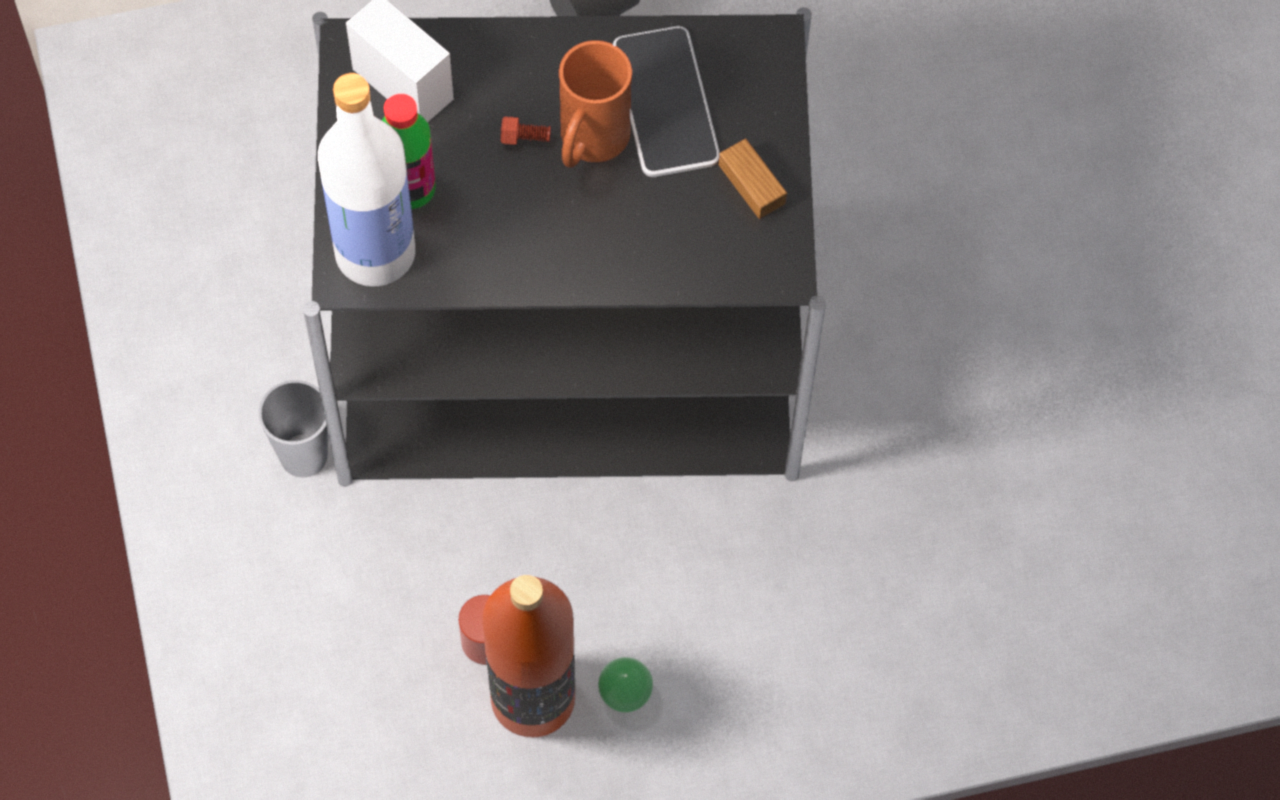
(1) how far away is the block @ column 752, row 178 from the camera in this shot
Solution: About 2.84 metres from the camera.
(2) What's the z-distance of the surface at column 553, row 11 from the camera?
Solution: The surface at column 553, row 11 sits about 3.42 metres away.
(3) How far is the mug @ column 594, row 102 from where the picture was taken?
Solution: 2.77 metres from the camera.
(4) Straight-line distance, the surface at column 586, row 214 to the ball @ column 625, row 684?
Solution: It's about 0.50 metres.
(5) What's the z-distance of the box @ column 400, row 57 from the camera?
Solution: About 2.81 metres from the camera.
(6) What's the depth of the ball @ column 625, row 684 in this frame?
Solution: It's 3.03 metres away.
(7) Need depth of the surface at column 300, row 200 from the camera.
Solution: Approximately 3.31 metres.
(8) Which is closer to where the photo was taken from, the surface at column 586, row 214 or the surface at column 480, row 13?
Solution: The surface at column 586, row 214 is nearer the lens.
